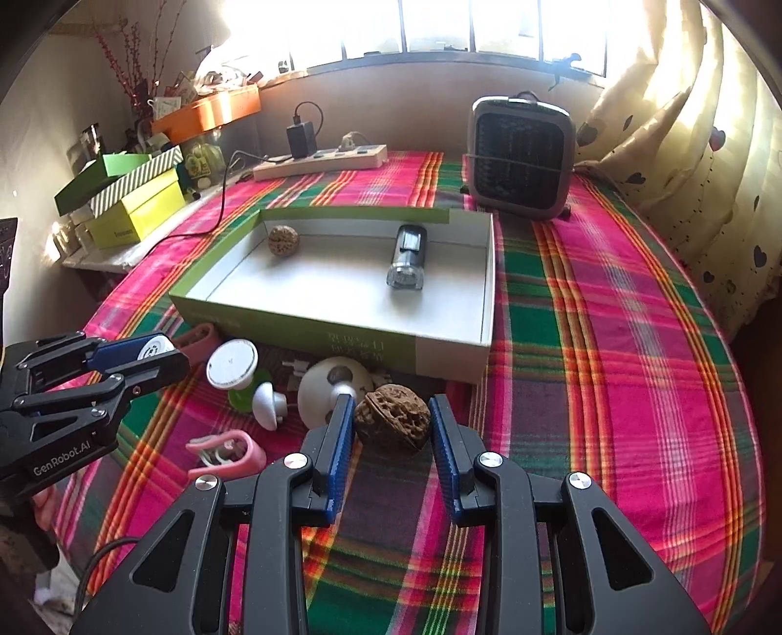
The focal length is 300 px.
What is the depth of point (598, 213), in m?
0.318
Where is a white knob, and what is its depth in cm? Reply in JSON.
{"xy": [267, 398], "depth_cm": 14.4}
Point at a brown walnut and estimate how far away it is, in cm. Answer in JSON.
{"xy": [392, 424], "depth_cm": 10.3}
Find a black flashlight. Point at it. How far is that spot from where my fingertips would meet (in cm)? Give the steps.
Where the fingertips would meet: pixel (391, 410), depth ≈ 12.9 cm
Black flashlight: pixel (408, 257), depth ≈ 21.8 cm
Ahead = object depth − fingertip depth = 21.8 − 12.9 = 8.9 cm
Right of the fingertips ≈ 1.4 cm
Down from the fingertips ≈ -8.9 cm
Distance = √(ahead² + right² + down²) = √(8.9² + 1.4² + (-8.9)²) = 12.7 cm
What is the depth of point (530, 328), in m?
0.192
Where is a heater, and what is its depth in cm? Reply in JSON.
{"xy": [518, 157], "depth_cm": 25.2}
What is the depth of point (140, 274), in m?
0.313
